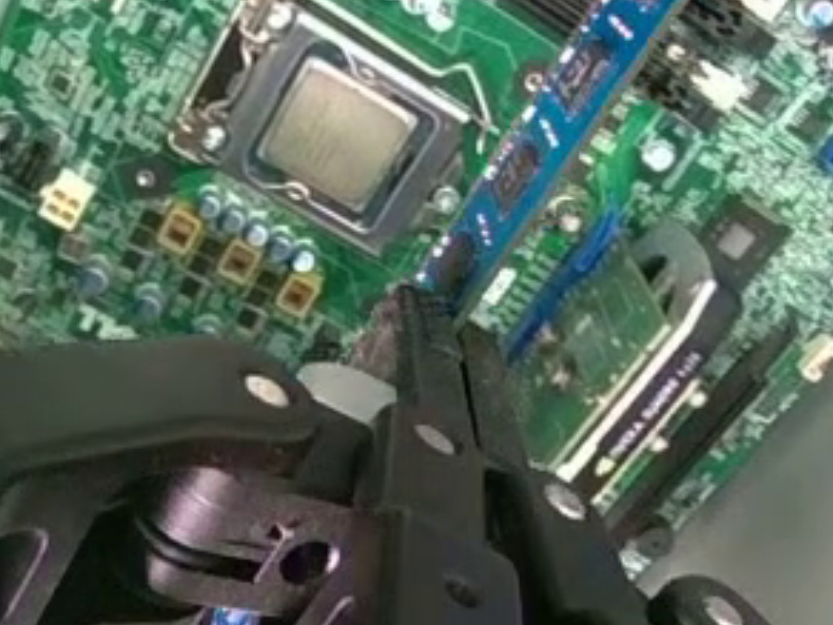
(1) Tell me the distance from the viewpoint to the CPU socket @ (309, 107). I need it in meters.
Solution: 0.291 m
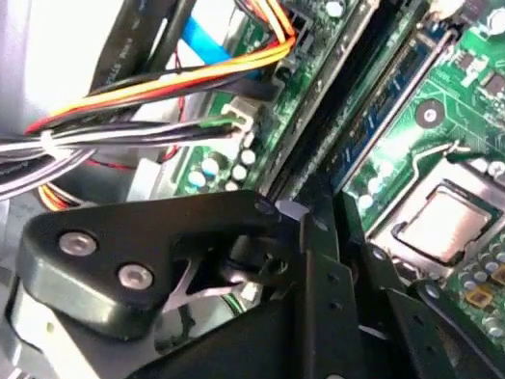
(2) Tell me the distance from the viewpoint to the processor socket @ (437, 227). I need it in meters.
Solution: 0.179 m
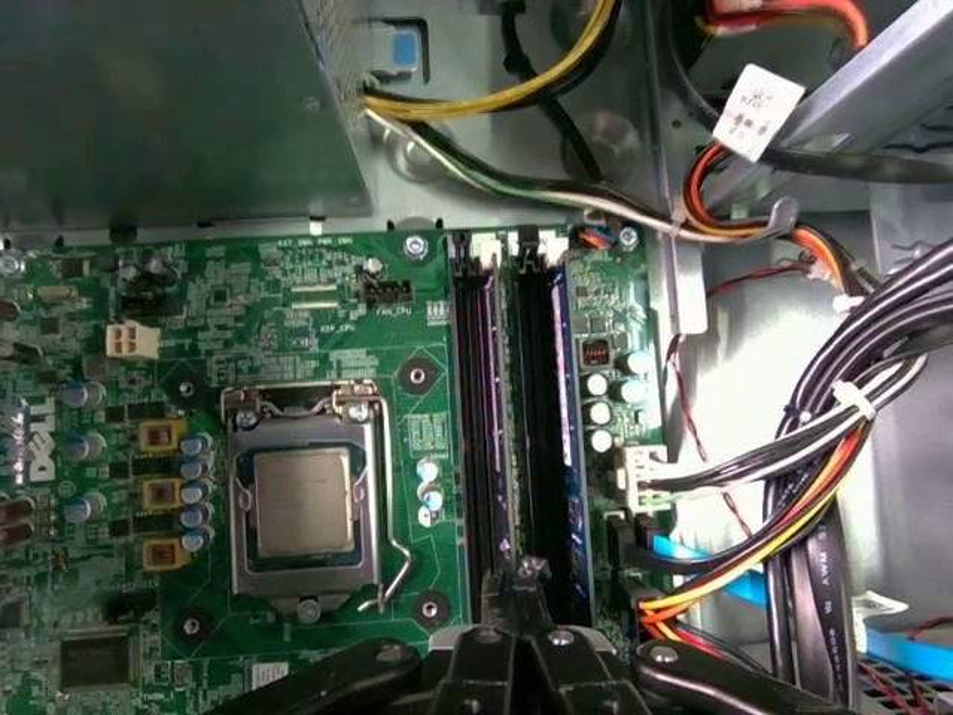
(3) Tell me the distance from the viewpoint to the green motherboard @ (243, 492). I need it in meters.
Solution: 0.185 m
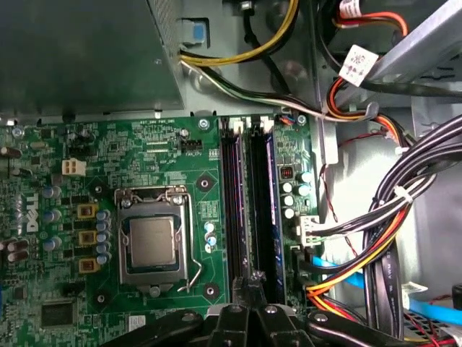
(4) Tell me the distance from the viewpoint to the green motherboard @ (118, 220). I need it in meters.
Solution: 0.197 m
